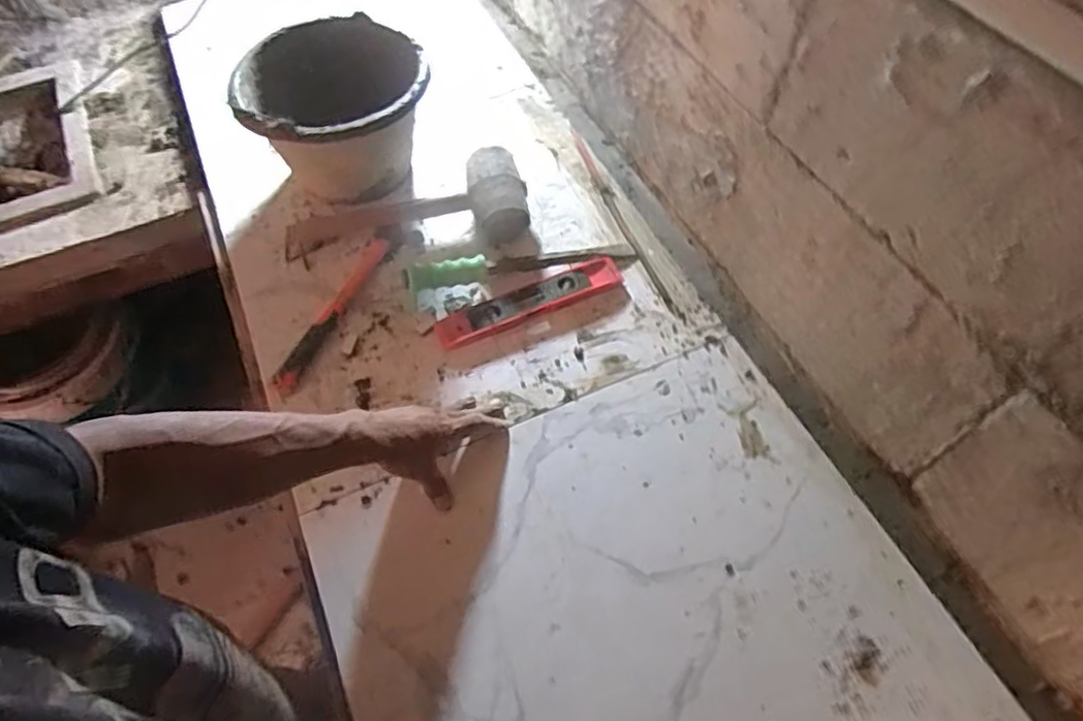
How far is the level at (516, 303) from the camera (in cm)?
79.7
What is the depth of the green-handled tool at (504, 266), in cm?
81.4
